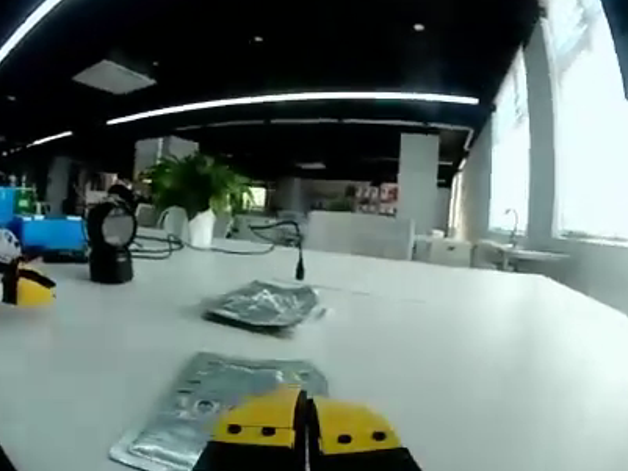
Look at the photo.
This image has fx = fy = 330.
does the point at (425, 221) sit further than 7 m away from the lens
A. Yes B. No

B

